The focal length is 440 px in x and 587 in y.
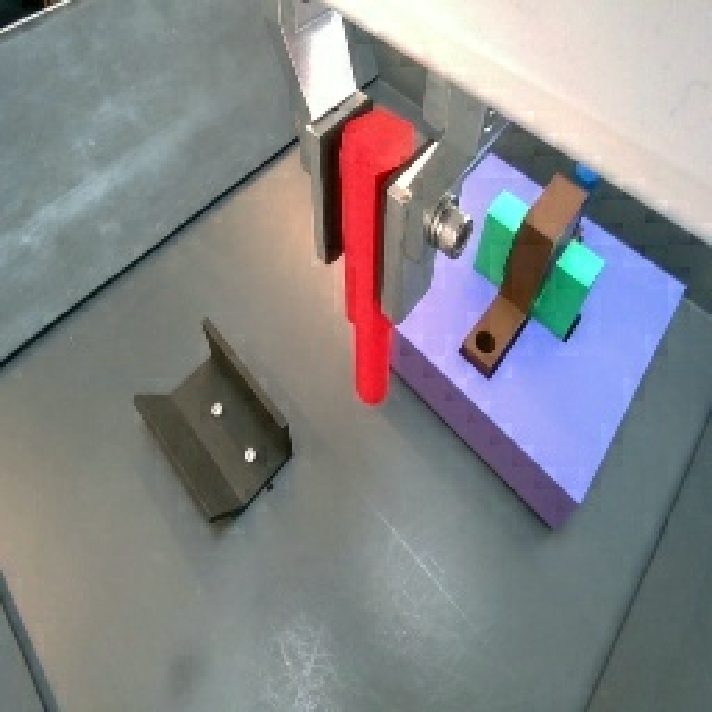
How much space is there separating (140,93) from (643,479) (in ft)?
2.011

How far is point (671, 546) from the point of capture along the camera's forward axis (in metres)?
0.356

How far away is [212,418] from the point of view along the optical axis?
1.361ft

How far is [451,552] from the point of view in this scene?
36.9 cm

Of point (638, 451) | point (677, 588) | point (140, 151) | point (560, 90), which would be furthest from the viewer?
point (140, 151)

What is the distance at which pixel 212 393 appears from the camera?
0.427 m

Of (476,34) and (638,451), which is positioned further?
(638,451)

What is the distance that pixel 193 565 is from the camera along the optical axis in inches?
14.30

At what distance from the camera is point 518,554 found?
0.368 meters

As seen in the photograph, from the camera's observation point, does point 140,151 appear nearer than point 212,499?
No

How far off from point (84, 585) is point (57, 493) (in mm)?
74

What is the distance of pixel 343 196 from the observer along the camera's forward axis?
13.4cm

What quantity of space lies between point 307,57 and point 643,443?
0.435 metres

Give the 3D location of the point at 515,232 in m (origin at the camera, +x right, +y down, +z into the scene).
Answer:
(0.148, -0.082, 0.382)

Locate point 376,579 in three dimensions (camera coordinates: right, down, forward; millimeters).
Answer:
(24, 140, 359)

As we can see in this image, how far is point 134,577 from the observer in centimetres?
35.9

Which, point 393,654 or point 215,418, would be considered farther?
point 215,418

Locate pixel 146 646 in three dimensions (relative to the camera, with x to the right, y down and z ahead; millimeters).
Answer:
(-159, 171, 337)

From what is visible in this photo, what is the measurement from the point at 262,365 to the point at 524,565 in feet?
0.922

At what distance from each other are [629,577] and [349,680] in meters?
0.242

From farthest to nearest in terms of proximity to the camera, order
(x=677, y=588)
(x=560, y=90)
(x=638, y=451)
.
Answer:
(x=638, y=451) → (x=677, y=588) → (x=560, y=90)

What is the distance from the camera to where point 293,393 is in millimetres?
435

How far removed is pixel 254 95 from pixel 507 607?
0.531 metres
